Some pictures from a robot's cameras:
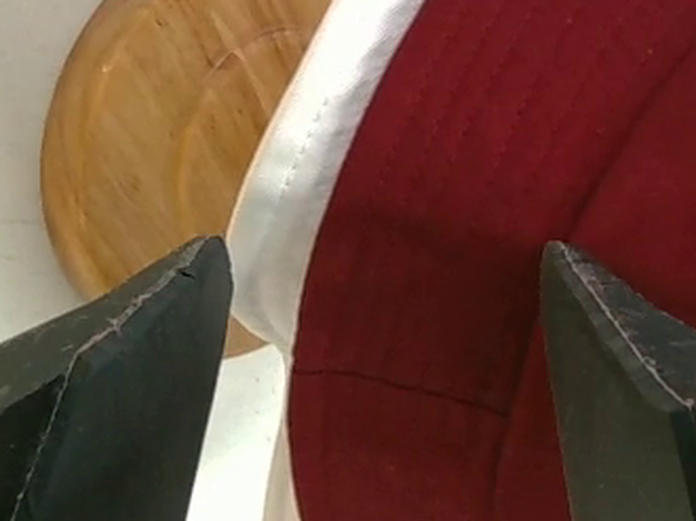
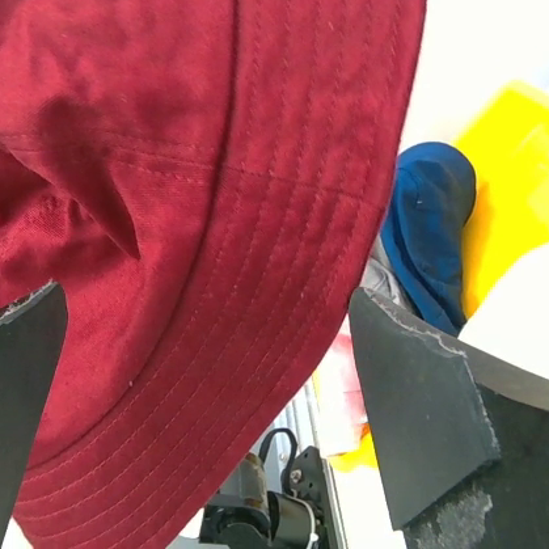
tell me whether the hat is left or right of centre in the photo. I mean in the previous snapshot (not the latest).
Right.
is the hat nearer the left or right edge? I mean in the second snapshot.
Left.
